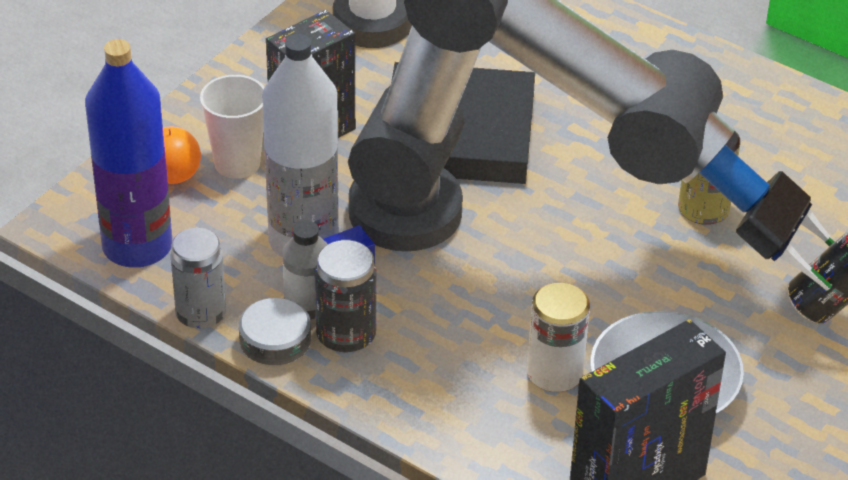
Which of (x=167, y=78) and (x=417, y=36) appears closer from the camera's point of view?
(x=417, y=36)

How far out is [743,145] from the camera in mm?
2856

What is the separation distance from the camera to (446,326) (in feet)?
8.558

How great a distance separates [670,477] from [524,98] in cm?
65.7

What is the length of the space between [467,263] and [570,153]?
24.9cm

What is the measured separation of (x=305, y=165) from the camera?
2574 millimetres

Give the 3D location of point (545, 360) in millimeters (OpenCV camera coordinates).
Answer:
(140, 139, 2498)

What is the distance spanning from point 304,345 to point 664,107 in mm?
504

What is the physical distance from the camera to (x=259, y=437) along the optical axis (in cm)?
199.1

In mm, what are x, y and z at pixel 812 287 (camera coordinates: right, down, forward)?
(457, 56, 2557)

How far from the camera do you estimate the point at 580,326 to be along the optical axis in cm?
246.5

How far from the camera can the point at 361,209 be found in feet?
8.868

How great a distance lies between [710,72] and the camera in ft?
8.398

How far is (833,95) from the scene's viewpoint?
293.4 centimetres

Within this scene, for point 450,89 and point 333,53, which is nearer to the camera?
point 450,89

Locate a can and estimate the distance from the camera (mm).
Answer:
(274,331), 2549 mm

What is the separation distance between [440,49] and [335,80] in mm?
317

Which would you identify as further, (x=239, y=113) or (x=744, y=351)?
(x=239, y=113)

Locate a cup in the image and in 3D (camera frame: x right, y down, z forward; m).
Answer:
(234, 124), at (-0.237, -0.144, 2.714)
